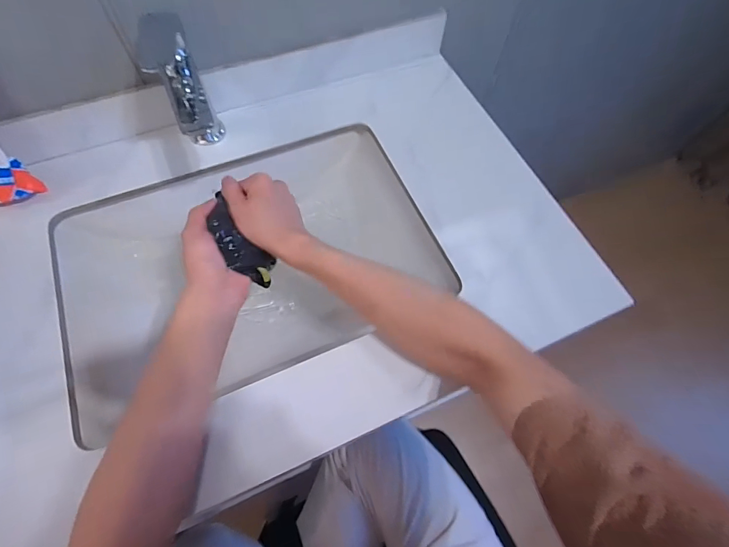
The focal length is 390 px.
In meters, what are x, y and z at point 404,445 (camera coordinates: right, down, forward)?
(0.065, 0.282, 0.633)

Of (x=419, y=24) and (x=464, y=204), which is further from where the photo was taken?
(x=419, y=24)

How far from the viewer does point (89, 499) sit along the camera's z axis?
30.8cm

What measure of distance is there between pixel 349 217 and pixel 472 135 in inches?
8.72

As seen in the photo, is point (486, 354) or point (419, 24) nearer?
point (486, 354)

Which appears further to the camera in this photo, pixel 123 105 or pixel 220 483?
pixel 123 105

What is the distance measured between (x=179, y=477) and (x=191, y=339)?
0.121 meters

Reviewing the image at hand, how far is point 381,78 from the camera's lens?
616 millimetres

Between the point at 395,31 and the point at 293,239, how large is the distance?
399mm

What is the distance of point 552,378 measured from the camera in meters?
0.320

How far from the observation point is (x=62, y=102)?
19.27 inches

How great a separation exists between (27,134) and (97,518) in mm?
475

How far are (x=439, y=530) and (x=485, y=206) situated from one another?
48.9 cm

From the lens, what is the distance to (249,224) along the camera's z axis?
0.443 m

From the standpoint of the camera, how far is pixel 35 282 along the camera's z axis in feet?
1.467

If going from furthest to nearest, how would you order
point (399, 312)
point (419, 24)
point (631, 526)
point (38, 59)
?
point (419, 24) → point (38, 59) → point (399, 312) → point (631, 526)

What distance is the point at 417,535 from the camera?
1.921 feet

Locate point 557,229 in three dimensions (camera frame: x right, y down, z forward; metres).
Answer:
(0.255, -0.059, 0.512)

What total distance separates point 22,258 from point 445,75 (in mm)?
642

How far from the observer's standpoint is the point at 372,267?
1.355ft

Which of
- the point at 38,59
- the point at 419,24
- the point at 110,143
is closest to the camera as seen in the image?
the point at 38,59

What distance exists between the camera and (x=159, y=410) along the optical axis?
34.1 cm

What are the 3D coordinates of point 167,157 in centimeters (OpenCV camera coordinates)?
(-27.0, -15.9, 53.0)
